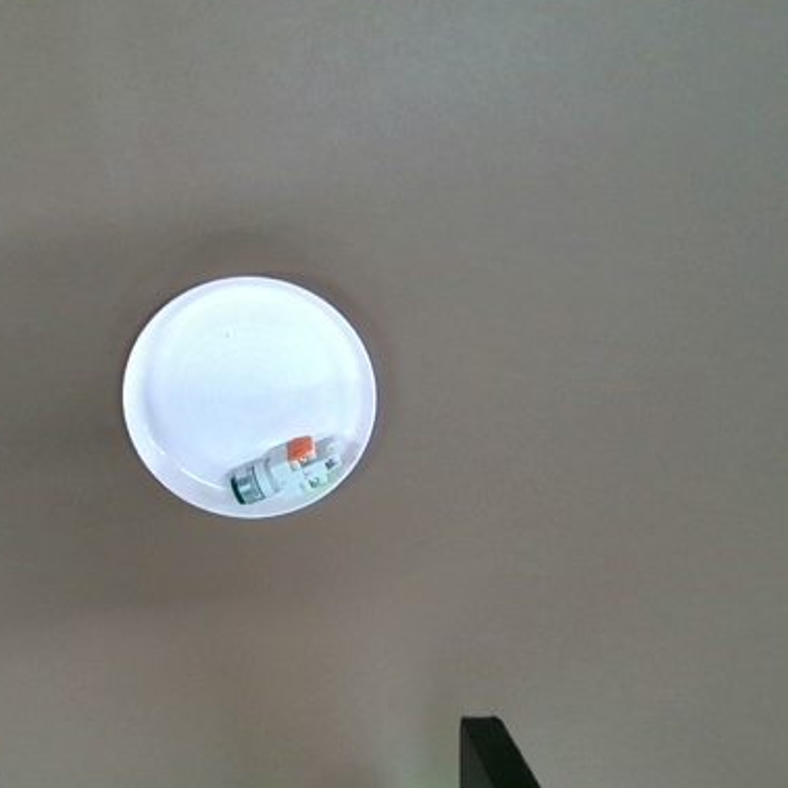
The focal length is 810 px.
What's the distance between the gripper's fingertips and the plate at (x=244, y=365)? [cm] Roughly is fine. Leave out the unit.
45
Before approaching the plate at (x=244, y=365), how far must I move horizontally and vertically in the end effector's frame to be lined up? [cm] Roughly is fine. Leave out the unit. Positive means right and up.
(-1, 6)
